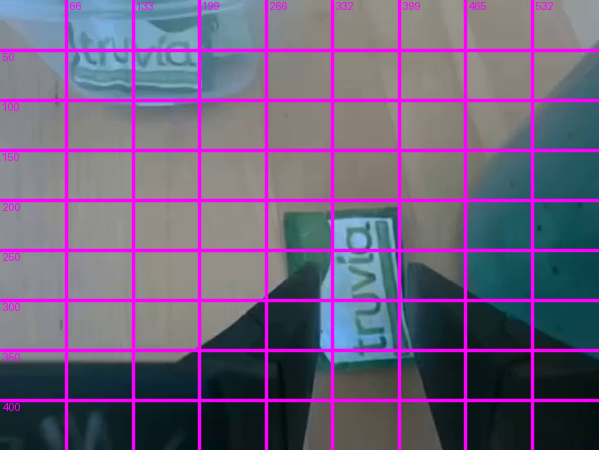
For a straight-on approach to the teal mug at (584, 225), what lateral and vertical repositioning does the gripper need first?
40 mm right; 28 mm up

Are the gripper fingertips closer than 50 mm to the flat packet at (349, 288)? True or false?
True

